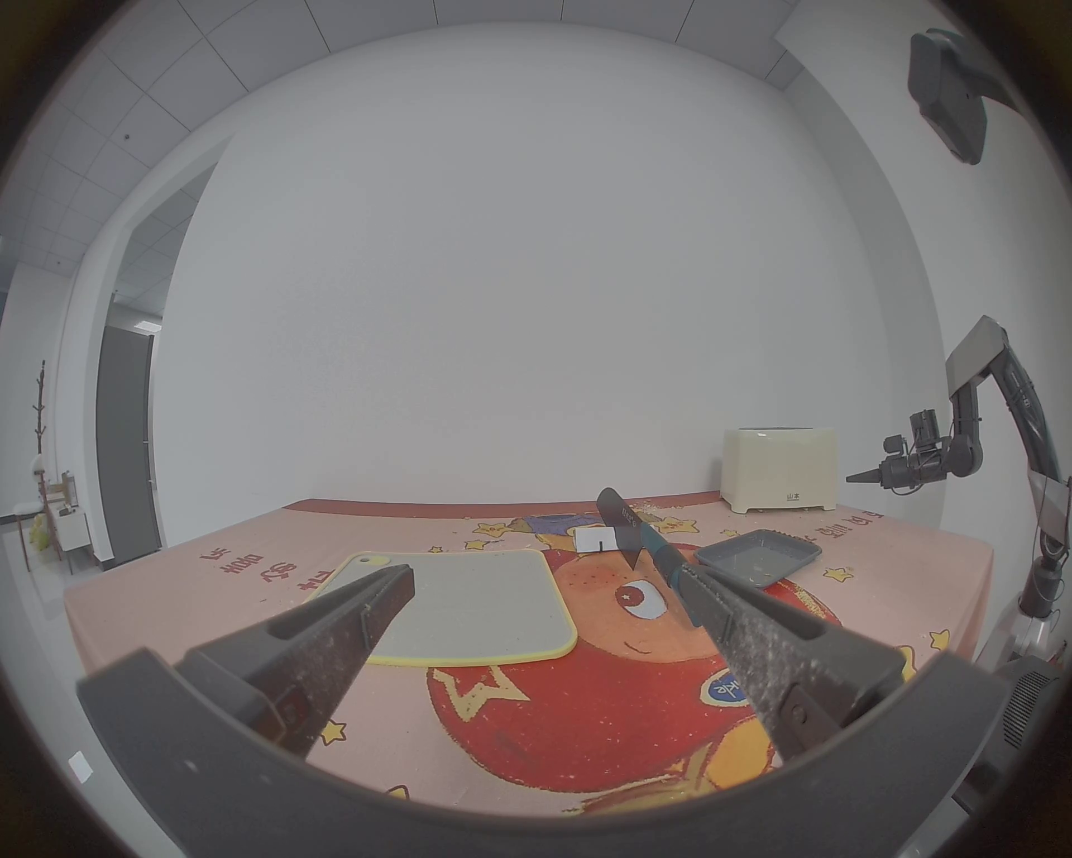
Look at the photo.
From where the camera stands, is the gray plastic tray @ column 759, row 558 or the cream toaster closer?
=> That would be the gray plastic tray.
